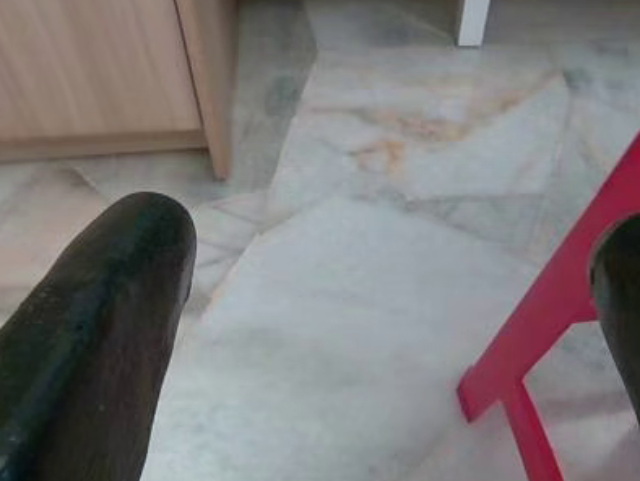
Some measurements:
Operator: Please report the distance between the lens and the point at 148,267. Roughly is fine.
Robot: It's about 84 millimetres away.
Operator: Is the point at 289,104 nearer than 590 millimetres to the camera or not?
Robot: No.
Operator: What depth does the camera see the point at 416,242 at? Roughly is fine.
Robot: Around 802 millimetres.
